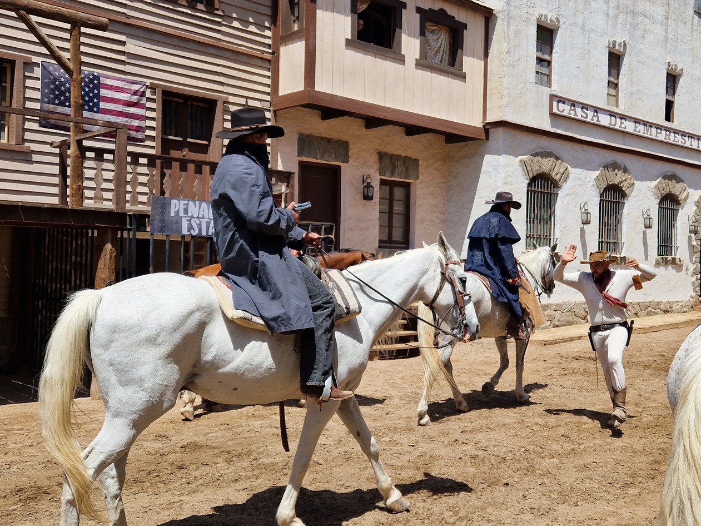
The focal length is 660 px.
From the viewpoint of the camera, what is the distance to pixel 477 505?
4.52 m

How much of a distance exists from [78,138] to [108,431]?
576cm

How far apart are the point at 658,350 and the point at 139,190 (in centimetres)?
943

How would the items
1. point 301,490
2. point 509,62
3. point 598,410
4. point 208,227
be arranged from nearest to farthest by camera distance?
point 301,490
point 598,410
point 208,227
point 509,62

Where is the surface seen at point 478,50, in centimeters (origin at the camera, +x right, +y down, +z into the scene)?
(271, -446, 1369)

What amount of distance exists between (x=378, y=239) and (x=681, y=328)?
24.4 feet

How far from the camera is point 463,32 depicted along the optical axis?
43.9ft

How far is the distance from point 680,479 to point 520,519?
203 centimetres

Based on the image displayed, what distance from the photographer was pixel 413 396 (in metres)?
8.43

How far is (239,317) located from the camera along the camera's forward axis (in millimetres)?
3856

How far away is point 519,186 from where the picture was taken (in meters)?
13.8

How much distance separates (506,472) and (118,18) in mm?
9224

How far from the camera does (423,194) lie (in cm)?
1408

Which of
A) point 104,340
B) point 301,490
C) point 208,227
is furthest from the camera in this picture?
point 208,227

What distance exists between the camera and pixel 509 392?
857cm

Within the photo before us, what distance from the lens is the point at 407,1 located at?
497 inches

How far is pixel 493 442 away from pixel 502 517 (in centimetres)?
185

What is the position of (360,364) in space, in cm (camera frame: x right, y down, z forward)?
(7, 66, 431)

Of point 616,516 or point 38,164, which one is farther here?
point 38,164

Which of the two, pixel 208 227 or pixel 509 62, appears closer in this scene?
pixel 208 227

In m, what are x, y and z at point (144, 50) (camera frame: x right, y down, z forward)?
(-3.30, -3.45, 11.17)

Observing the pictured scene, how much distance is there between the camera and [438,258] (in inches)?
210

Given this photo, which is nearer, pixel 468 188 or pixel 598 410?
pixel 598 410
